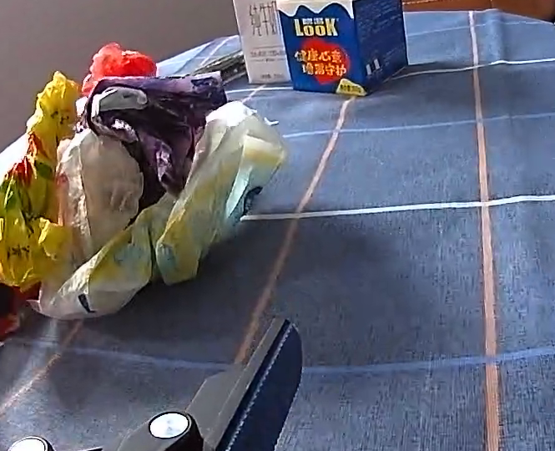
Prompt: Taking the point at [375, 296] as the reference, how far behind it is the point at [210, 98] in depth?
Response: Around 35 millimeters

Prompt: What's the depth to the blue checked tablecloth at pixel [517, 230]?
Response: Around 191 millimeters

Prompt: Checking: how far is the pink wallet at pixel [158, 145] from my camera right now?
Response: Not in view

